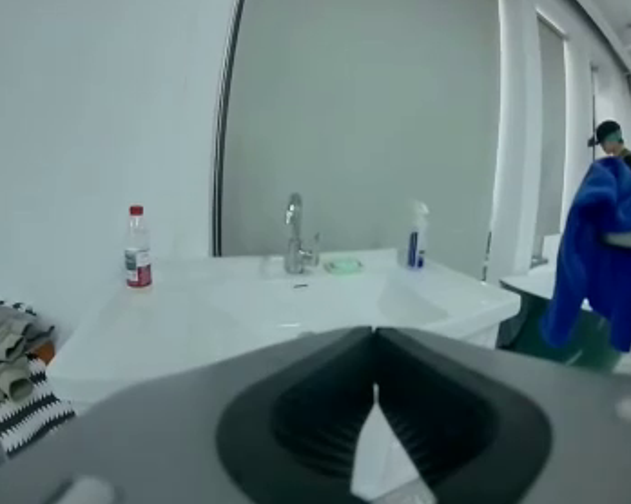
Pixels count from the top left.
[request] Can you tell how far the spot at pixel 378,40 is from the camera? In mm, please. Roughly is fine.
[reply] Roughly 954 mm from the viewpoint.
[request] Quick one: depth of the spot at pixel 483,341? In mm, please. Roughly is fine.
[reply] Approximately 677 mm.
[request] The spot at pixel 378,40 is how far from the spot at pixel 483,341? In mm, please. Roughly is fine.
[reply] The distance is about 1248 mm.
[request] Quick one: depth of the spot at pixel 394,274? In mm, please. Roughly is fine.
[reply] Maybe 884 mm.
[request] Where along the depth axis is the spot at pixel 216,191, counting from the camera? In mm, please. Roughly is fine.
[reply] Depth: 963 mm.
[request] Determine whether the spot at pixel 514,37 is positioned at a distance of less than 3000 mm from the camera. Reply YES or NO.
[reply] YES
